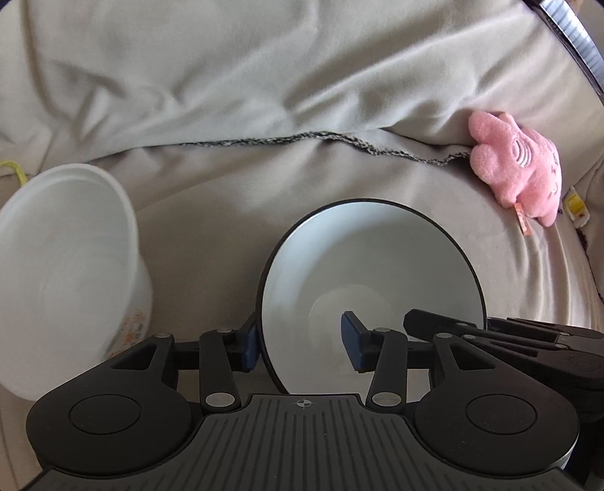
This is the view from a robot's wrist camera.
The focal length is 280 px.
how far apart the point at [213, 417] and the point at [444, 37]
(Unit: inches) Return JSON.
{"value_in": 13.8}
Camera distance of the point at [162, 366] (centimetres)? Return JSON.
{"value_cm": 7.3}
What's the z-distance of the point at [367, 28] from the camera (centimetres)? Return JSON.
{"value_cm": 21.0}
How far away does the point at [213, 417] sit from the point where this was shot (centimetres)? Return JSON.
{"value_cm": 5.5}
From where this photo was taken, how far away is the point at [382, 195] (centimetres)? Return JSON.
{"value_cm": 27.6}
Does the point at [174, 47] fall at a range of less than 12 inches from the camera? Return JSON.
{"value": true}
